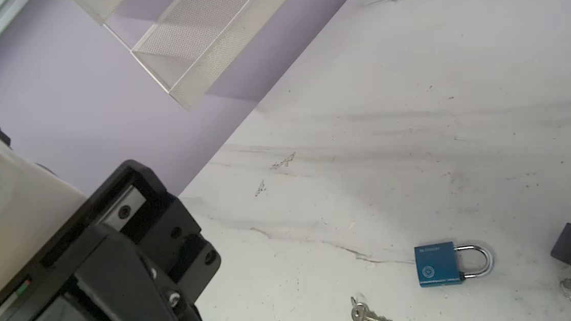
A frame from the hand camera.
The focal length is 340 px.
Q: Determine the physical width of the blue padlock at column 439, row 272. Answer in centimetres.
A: 4 centimetres or so.
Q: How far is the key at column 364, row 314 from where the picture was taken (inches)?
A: The camera is 14 inches from the key at column 364, row 314.
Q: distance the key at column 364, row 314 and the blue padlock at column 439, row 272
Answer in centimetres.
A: Approximately 8 centimetres.
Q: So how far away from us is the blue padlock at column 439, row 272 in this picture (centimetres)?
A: Somewhere near 32 centimetres.
